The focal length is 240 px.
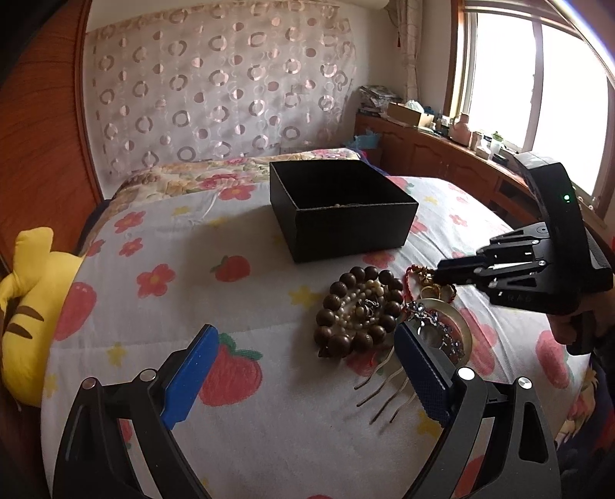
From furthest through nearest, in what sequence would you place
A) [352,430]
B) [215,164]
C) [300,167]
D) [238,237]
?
[215,164], [300,167], [238,237], [352,430]

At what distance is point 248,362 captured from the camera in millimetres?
145

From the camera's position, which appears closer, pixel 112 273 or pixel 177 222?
pixel 112 273

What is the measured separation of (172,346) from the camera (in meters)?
0.15

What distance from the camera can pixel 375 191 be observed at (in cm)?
27.8

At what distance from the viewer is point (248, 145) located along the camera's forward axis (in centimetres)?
185.1

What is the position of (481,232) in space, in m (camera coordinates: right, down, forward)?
(0.276, -0.046, 0.298)

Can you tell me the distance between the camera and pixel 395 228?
0.23 m

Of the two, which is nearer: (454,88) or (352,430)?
(352,430)

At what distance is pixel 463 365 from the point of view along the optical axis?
0.14 m

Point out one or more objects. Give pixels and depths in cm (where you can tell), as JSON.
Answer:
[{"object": "bead bracelet", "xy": [358, 311]}, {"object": "black box", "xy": [342, 207], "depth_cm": 19.1}, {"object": "yellow plush toy", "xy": [27, 307]}, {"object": "red cord bracelet", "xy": [415, 270]}, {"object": "wooden dresser", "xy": [442, 161], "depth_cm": 129.0}]

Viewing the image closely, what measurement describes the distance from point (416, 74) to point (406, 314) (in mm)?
2398

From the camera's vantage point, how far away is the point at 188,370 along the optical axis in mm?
76

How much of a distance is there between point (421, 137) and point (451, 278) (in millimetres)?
1650

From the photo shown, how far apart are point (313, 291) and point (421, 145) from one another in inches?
67.08

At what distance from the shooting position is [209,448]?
3.81 inches

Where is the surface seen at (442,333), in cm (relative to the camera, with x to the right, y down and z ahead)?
(10.3, 5.5, 15.2)

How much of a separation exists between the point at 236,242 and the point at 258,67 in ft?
6.44
